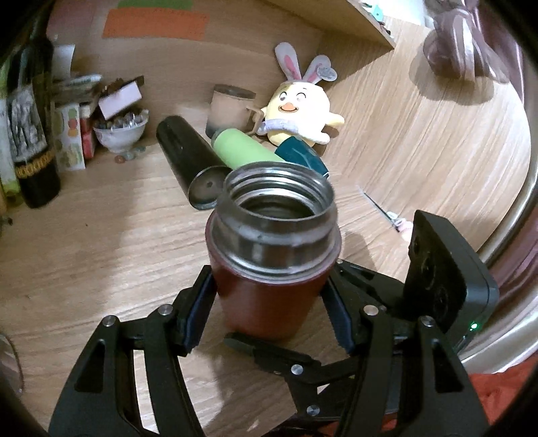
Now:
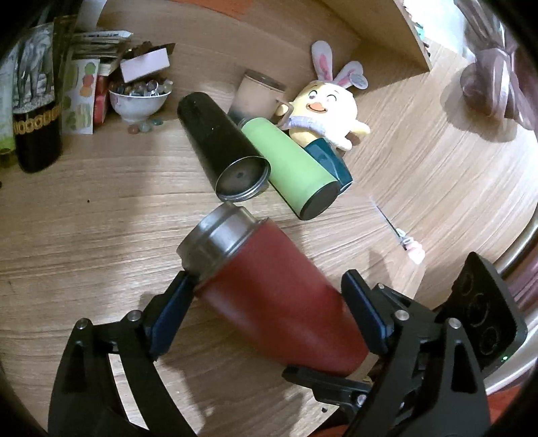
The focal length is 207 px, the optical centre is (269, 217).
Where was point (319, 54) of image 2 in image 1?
[283, 56]
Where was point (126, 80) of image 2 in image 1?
[106, 117]
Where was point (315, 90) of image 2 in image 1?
[285, 91]
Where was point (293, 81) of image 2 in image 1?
[265, 87]
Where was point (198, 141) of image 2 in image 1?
[173, 160]
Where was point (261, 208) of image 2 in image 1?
hidden
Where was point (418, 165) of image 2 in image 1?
[398, 145]
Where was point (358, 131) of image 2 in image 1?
[334, 123]
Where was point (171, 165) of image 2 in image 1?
[153, 185]
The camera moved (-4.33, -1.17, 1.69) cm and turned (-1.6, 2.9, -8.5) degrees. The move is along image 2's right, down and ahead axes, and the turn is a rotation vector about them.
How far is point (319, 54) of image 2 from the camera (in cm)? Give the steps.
In image 1: (283, 56)
Lens distortion: too large to triangulate
Estimated depth ≈ 35.9 cm
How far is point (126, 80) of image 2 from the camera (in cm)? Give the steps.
In image 1: (106, 117)
Lens distortion: too large to triangulate
Estimated depth ≈ 18.8 cm
